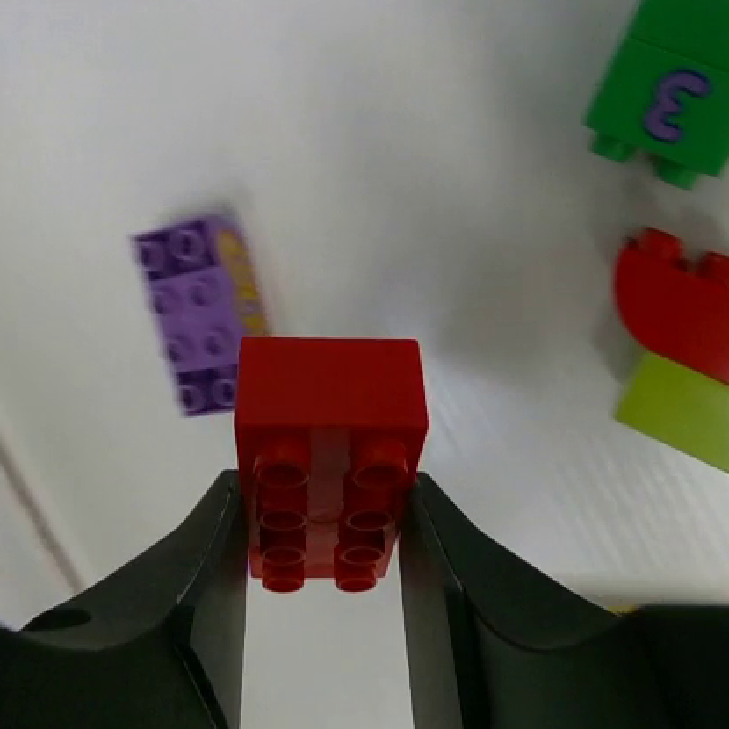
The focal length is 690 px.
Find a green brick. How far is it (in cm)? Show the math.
Position in the image: (715, 422)
Edge pixels: (682, 450), (712, 379)
Size in the image = √((712 − 682)² + (450 − 379)²) = 77 px
Physical size ≈ 1.8 cm
Depth = focal length × physical size ÷ size in the image = 690 × 1.8 ÷ 77 = 16.1 cm
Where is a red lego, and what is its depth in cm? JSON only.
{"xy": [332, 413], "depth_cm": 11.1}
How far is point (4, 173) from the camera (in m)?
0.260
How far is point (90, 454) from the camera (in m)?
0.285
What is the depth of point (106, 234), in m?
0.250
